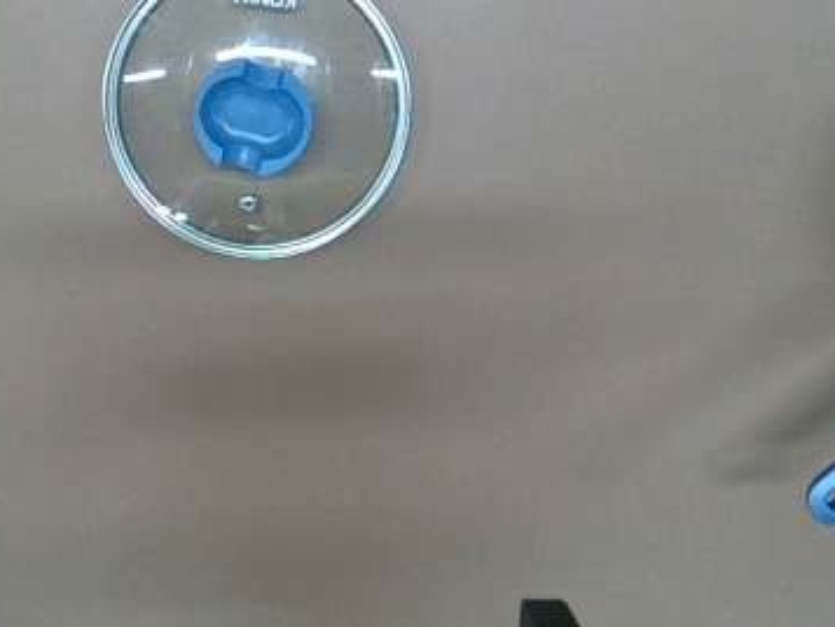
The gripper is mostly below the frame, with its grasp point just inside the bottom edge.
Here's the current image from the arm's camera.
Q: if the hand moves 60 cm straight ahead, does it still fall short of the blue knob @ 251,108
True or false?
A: false
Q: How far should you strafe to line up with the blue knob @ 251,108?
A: Centering the tool tip on the blue knob @ 251,108 calls for a sideways translation of 2.2 cm left.
